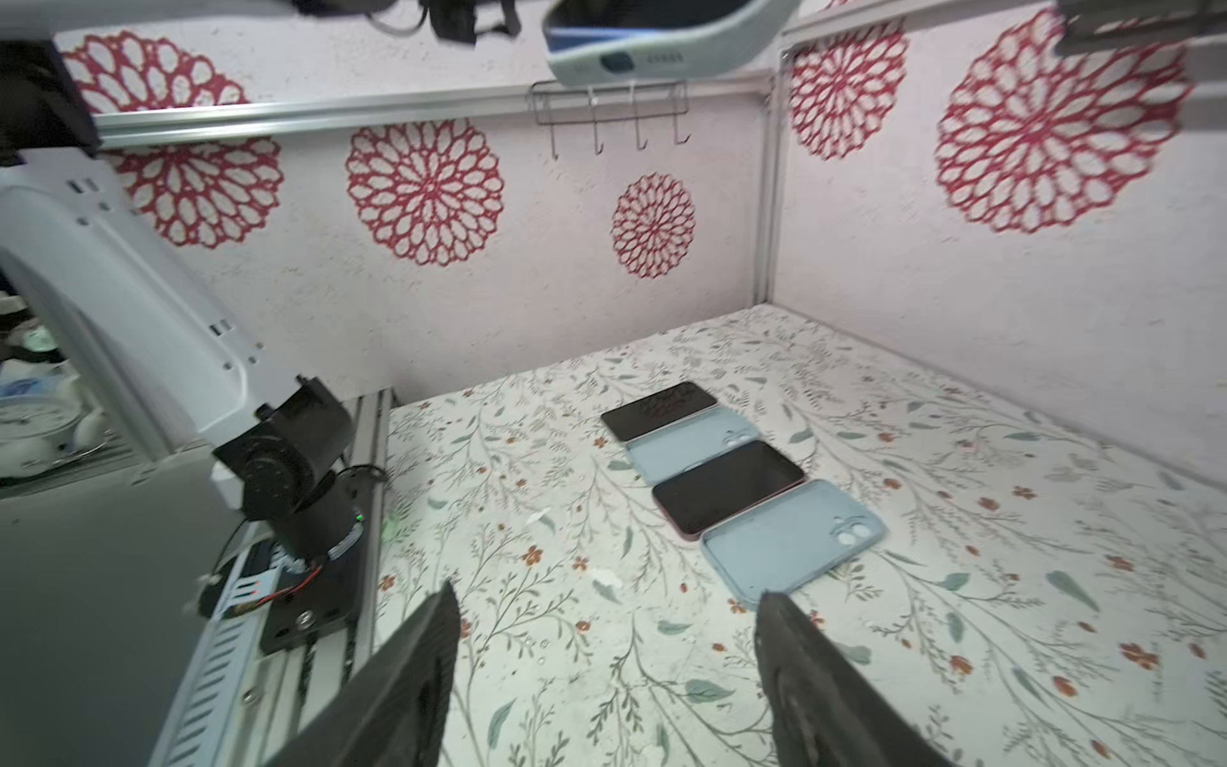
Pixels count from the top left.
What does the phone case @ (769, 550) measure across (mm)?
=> roughly 78 millimetres
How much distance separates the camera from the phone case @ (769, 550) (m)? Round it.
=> roughly 0.37 metres
